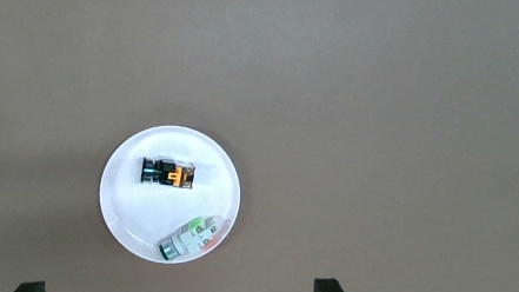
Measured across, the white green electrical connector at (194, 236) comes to 3.6 cm.
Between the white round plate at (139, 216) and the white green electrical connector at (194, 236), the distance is 8.4 cm.
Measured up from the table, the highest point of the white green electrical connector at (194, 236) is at 3.9 cm.
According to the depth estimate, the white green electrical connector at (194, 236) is 58.6 cm from the camera.
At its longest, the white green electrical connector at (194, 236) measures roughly 8.8 cm.
